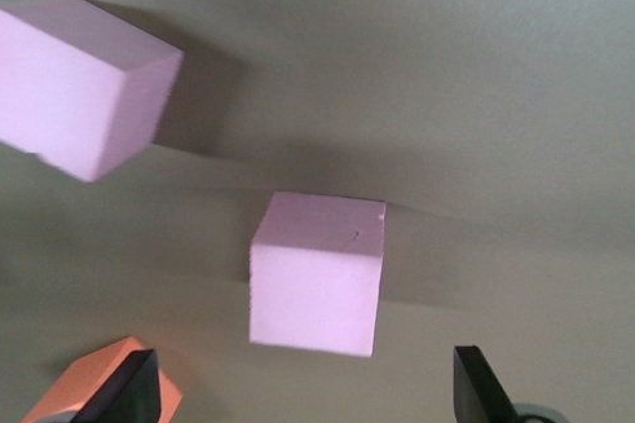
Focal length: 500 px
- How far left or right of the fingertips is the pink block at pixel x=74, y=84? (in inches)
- From here, 4.3 inches to the left.
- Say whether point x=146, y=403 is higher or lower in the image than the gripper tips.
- Point x=146, y=403 is lower in the image.
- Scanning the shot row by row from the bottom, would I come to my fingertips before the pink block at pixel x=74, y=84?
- Yes.
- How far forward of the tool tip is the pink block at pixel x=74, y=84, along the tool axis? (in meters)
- 0.072 meters in the pointing direction.
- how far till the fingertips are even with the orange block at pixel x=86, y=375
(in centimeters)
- About 15.8 centimeters along the axis.
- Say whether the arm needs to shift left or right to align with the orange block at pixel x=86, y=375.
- The orange block at pixel x=86, y=375? left.
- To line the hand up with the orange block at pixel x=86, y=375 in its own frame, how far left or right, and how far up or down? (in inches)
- Move 6.2 inches to the left and 3.7 inches down.
